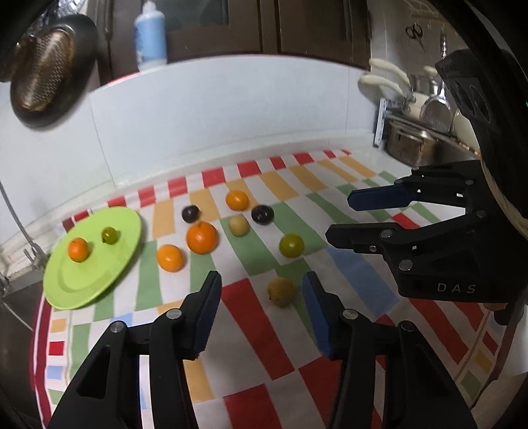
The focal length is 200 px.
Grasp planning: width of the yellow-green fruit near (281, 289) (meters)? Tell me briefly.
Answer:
0.026 m wide.
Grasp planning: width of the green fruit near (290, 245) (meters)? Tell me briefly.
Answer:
0.029 m wide.
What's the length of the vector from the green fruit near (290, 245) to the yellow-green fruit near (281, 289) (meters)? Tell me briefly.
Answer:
I get 0.062 m.
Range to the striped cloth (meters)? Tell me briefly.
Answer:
Depth: 0.136 m.
